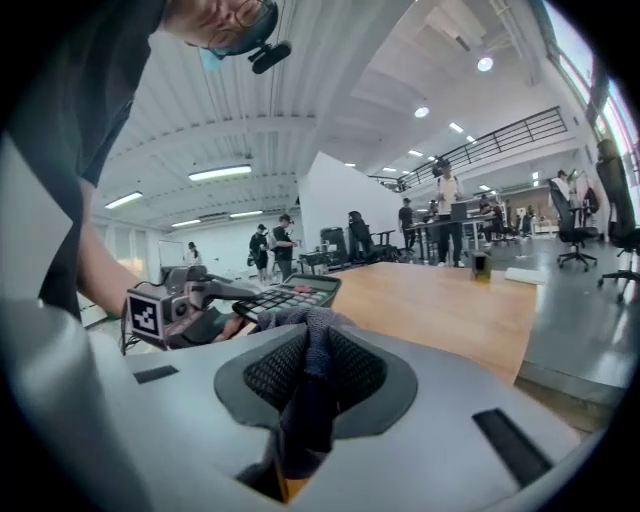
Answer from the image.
Input: Let me know the depth of the spot at (326, 121). Tell me briefly.
Output: Maybe 1.73 metres.
Input: Estimate the distance that separates the spot at (343, 220) and the spot at (239, 161). Tell me briefly.
Output: Straight line: 2.83 metres.
Input: Give me the range from the camera to the spot at (245, 125). Tell me briefly.
Output: Around 1.60 metres.
Input: Please tell me the depth of the spot at (274, 172) as seen from the camera. Tell me briefly.
Output: Maybe 3.37 metres.
Input: Which one is deeper in the image, the spot at (343, 220) or the spot at (239, 161)? Answer in a sentence.
Output: The spot at (343, 220) lies farther out.
Input: Please report the distance between the lens and the spot at (351, 249). Tell me briefly.
Output: Around 3.91 metres.
Input: The spot at (205, 181) is less than 7 metres from camera, true? Reply YES or NO.
Output: YES
